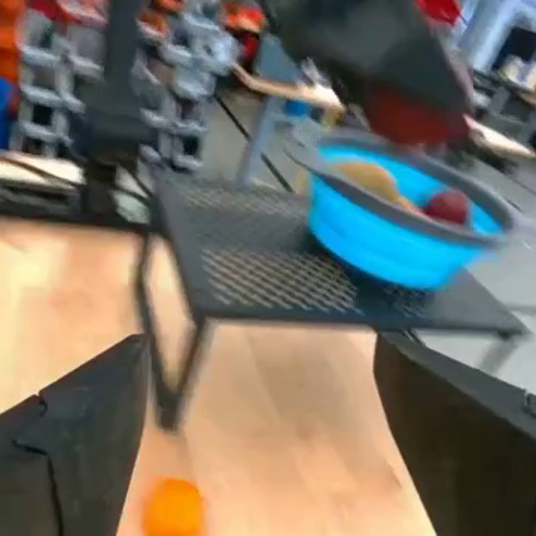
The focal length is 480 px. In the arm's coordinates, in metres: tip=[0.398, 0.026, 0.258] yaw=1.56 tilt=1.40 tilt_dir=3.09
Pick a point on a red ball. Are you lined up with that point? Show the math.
Red ball: at (447, 206)
Going straight down, the gripper lands: below the picture
Gap right in the picture ≈ 0.221 m
Gap up in the picture ≈ 0.322 m
Picture right, in the arm's axes = (cos(yaw), sin(yaw)) = (cos(1.56), sin(1.56)) = (0.011, 1.000)
Picture up, in the arm's axes = (-sin(yaw), cos(yaw)) = (-1.000, 0.011)
Move = gap right × picture right + gap up × picture up = 0.221 × (0.011, 1.000) + 0.322 × (-1.000, 0.011) = (-0.320, 0.225) m
Target = tip + move = (0.398, 0.026) + (-0.320, 0.225) = (0.078, 0.251) m
Length of the move = √((-0.320)² + 0.225²) = 0.391 m
Lined up (within 0.02 m)? 0.391 ≥ 0.02, so no
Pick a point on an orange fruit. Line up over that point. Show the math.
Orange fruit: at (183, 511)
Going straight down, the gripper lands: below the picture
Gap right in the picture ≈ 0.024 m
Gap up in the picture ≈ 0.109 m
Picture right, in the arm's axes = (cos(yaw), sin(yaw)) = (cos(1.56), sin(1.56)) = (0.011, 1.000)
Picture up, in the arm's axes = (-sin(yaw), cos(yaw)) = (-1.000, 0.011)
Move = gap right × picture right + gap up × picture up = 0.024 × (0.011, 1.000) + 0.109 × (-1.000, 0.011) = (-0.109, 0.025) m
Target = tip + move = (0.398, 0.026) + (-0.109, 0.025) = (0.289, 0.051) m
Length of the move = √((-0.109)² + 0.025²) = 0.112 m
Lined up to begin with (within 0.02 m)? 0.112 ≥ 0.02, so no
